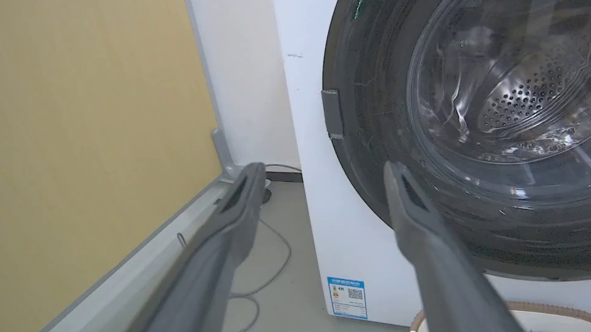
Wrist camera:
[request] Need depth of the door at (556, 234) from the camera. Report lengths in cm. Roughly is fine. Number only.
[reply] 34
[request] Give the depth of the yellow wall at (63, 124) relative to the camera. Report lengths in cm. Roughly is fine. Number only.
[reply] 69
[request] How far away does the point at (391, 55) sit from the point where this was shot? Report lengths in cm. Roughly is fine. Number only.
[reply] 33
[request] For this image, determine the depth of the point at (388, 4). Report lengths in cm. Roughly is fine. Number only.
[reply] 29
[request] is the point at (528, 157) behind the point at (153, 145) depth-wise
Return a boolean.
[reply] False
[request] I'd like the distance from the camera to the point at (177, 44). Report lengths in cm. Roughly is fine. Number only.
[reply] 96
[request] Let me know the depth of the point at (221, 155). Report lengths in cm. Roughly is fine. Number only.
[reply] 119
